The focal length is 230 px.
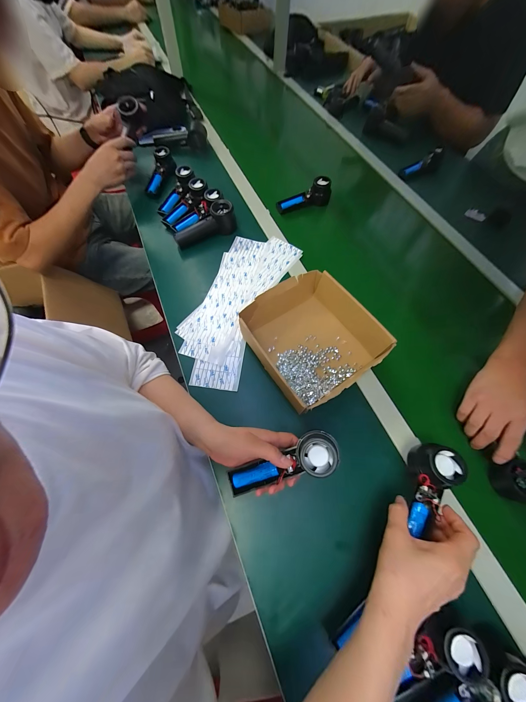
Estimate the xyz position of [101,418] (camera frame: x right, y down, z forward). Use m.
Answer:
(-0.166, 0.069, 0.241)

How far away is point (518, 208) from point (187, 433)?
1.097m

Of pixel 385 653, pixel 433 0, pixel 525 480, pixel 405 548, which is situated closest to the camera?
pixel 385 653

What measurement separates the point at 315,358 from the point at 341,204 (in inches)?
46.83

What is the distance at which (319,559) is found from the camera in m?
0.345

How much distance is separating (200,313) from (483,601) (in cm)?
64.6

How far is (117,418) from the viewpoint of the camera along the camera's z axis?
25.6 cm

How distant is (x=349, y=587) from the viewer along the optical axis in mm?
318

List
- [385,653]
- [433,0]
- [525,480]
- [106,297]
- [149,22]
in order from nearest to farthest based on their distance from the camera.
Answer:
1. [385,653]
2. [525,480]
3. [106,297]
4. [433,0]
5. [149,22]

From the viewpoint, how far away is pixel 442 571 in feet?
0.799

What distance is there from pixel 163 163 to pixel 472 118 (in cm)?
108.9

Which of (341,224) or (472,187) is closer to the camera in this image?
(472,187)

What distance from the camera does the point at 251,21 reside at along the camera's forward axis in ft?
3.994

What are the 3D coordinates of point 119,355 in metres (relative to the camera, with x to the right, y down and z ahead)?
(-0.223, 0.007, 0.365)

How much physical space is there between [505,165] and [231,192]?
0.862 metres

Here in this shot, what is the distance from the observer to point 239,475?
337 mm

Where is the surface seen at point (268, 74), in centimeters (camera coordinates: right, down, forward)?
(2.8, -142.1, 120.6)

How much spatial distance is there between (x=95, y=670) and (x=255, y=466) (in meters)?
0.212

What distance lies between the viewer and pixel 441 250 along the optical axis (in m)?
1.451

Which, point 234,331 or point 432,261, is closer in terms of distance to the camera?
point 234,331

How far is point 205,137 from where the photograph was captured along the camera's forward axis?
0.762m

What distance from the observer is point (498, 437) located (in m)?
0.378
